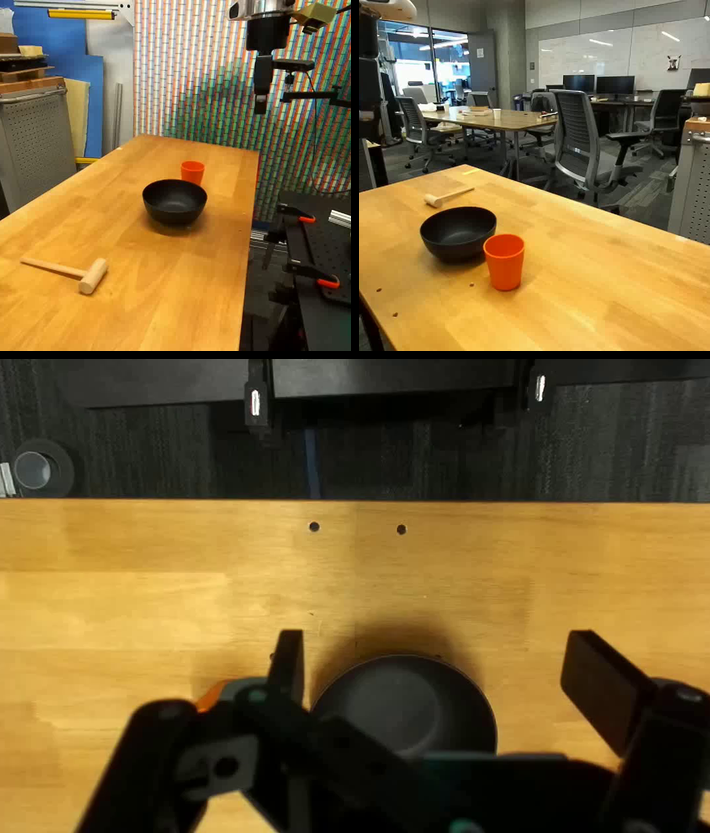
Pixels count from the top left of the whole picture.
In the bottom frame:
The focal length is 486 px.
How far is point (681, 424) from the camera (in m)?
1.135
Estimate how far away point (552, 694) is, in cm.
48.6
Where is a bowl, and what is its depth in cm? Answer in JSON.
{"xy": [403, 706], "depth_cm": 48.6}
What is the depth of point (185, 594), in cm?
46.4
